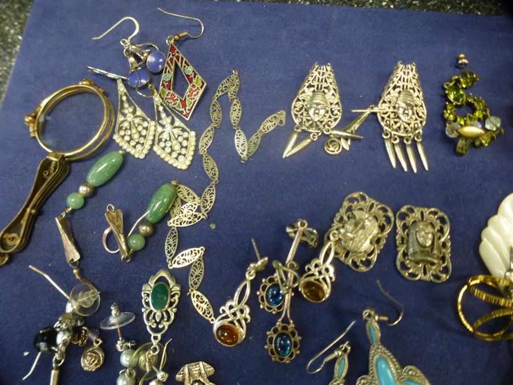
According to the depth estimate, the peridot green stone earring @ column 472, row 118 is 21.1 cm from the camera.
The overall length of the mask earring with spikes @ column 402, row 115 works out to 4.3 cm.
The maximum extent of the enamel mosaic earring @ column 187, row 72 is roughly 4.3 cm.
